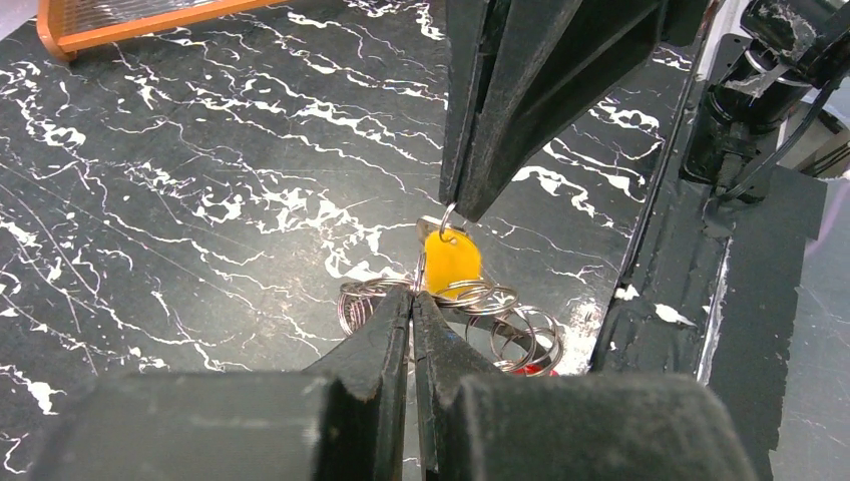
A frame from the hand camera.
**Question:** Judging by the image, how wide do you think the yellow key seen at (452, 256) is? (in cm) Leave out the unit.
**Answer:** 1.9

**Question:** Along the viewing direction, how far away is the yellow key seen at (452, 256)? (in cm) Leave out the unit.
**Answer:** 14.6

